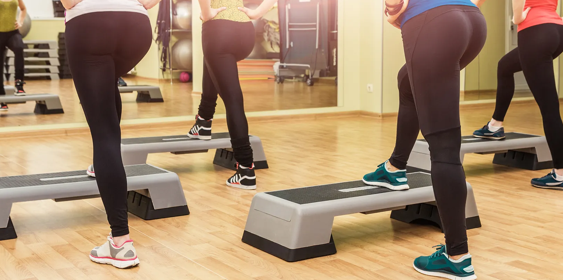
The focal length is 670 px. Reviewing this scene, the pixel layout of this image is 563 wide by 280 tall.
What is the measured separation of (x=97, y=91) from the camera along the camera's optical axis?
222 centimetres

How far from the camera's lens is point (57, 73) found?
6153 mm

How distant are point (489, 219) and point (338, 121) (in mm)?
3968

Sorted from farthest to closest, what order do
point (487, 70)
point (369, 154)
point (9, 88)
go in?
point (487, 70), point (9, 88), point (369, 154)

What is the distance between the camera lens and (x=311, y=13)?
280 inches

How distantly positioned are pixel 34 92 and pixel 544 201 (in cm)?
461

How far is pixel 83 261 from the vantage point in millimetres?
2479

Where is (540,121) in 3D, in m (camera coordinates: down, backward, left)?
(-0.18, -6.59, -2.54)

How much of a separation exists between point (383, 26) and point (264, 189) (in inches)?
149

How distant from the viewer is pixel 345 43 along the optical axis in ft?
24.1

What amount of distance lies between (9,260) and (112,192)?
529 mm

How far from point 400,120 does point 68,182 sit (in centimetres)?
143

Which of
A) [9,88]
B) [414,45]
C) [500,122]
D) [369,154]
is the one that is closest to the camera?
[414,45]

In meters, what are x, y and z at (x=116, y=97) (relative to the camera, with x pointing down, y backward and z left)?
(-0.16, -2.54, 0.62)

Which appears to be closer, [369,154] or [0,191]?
[0,191]

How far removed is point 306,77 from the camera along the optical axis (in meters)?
7.15

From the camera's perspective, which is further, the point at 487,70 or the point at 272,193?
the point at 487,70

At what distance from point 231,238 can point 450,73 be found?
1.19 m

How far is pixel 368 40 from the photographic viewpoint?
7.18 meters

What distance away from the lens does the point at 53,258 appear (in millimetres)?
2511

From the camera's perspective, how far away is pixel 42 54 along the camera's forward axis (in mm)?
6131

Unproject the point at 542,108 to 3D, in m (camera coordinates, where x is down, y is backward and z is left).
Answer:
(-0.16, -3.53, -1.37)

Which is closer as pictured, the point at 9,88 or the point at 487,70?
the point at 9,88
